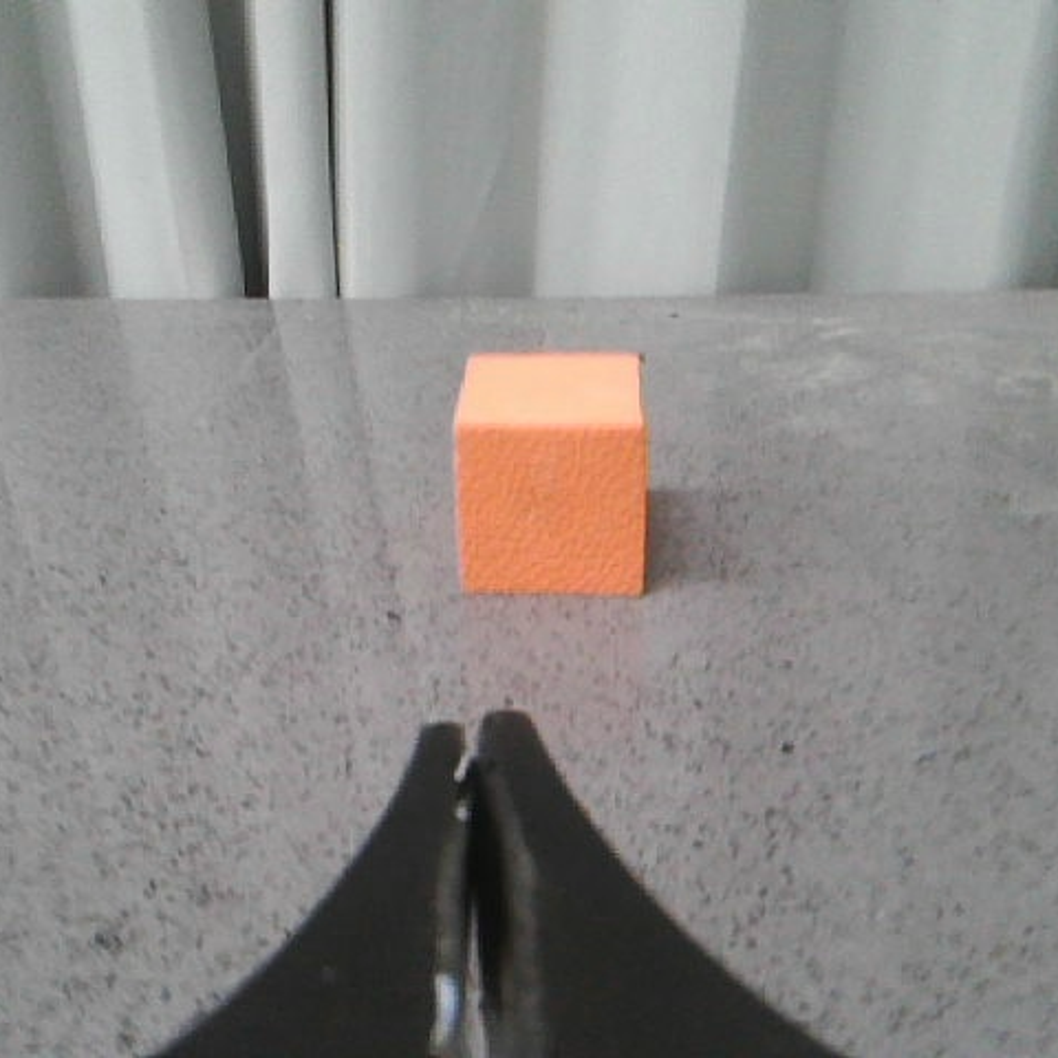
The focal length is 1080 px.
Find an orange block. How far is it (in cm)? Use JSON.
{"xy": [549, 424], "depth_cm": 32.5}
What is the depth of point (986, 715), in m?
0.289
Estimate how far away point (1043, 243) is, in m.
0.646
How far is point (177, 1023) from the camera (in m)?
0.215
